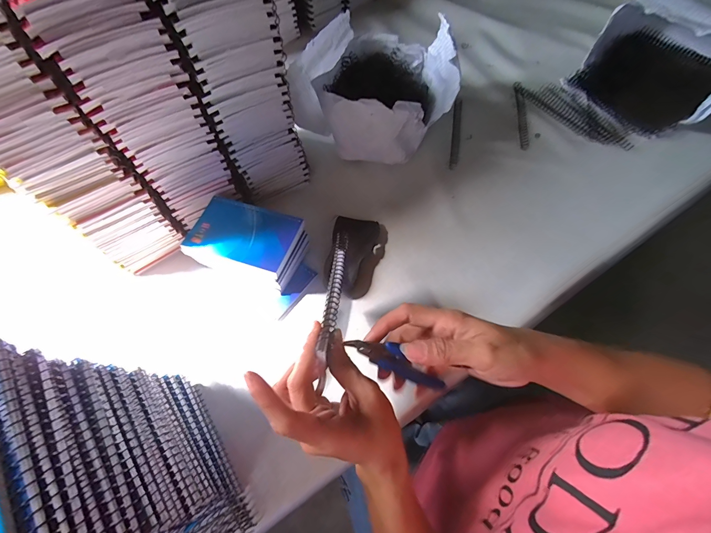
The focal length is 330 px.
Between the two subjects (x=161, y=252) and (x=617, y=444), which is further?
(x=161, y=252)

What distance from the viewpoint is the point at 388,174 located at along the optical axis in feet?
1.660

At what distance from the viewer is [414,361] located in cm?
24.2

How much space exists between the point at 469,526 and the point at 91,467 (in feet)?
0.970

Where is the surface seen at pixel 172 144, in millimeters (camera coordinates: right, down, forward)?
(-199, -133, 361)

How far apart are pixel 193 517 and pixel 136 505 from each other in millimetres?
55

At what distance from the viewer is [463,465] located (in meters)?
0.376

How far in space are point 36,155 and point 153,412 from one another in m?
0.258

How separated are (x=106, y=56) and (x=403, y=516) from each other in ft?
1.447

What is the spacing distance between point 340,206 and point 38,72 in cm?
33.2

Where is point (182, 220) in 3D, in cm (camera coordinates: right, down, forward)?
(-23.4, -6.2, 44.8)

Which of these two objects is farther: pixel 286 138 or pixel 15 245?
pixel 15 245

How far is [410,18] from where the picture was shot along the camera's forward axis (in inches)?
27.24

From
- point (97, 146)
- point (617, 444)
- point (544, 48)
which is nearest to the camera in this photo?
point (617, 444)

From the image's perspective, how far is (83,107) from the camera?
0.959ft

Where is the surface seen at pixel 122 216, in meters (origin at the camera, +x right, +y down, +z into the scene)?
(-0.268, -0.058, 0.382)

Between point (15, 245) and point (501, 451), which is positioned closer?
point (501, 451)

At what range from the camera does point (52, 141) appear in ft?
0.997

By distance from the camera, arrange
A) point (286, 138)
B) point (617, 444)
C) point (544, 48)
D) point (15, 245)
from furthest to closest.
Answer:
point (544, 48)
point (15, 245)
point (286, 138)
point (617, 444)

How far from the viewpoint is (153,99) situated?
316 mm

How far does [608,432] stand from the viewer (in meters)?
0.250

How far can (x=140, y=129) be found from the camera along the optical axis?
0.331 m

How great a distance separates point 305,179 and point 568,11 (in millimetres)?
660
